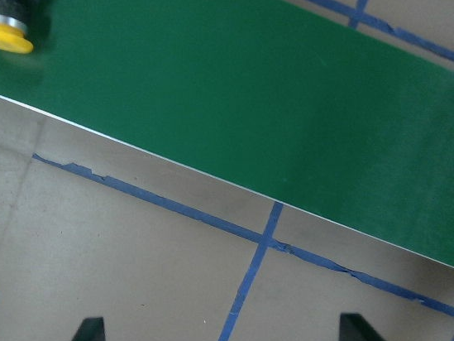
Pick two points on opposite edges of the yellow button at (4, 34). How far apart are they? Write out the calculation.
Real span: about 2.0 cm
Endpoints: (0, 49), (8, 25)
Span in the image = sqrt((8 - 0)^2 + (49 - 25)^2) = 25 px
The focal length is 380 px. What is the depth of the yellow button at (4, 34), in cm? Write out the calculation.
Distance from the camera = focal length * real span / span in the image = 380 * 2.0 / 25 = 30.4 cm
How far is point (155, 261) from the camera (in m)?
0.401
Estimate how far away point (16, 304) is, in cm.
40.5
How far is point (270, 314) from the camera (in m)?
0.410
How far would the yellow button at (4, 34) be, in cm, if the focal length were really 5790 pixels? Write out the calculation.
Distance from the camera = focal length * real span / span in the image = 5790 * 2.0 / 25 = 463.2 cm
